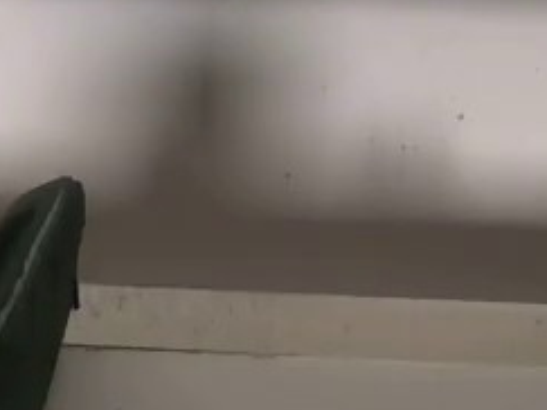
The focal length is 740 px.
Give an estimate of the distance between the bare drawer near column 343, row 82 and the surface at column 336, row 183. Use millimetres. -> Estimated: 53 mm.
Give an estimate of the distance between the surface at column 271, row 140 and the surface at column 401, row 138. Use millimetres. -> Estimated: 62 mm.
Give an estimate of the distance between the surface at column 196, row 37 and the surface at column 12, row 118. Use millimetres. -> Estimated: 96 mm.
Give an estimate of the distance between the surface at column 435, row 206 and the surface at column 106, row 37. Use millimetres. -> Estimated: 181 mm.
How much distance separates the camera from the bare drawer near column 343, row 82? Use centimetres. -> Somewhere near 36 cm.
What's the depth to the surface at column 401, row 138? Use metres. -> It's roughly 0.35 m from the lens.
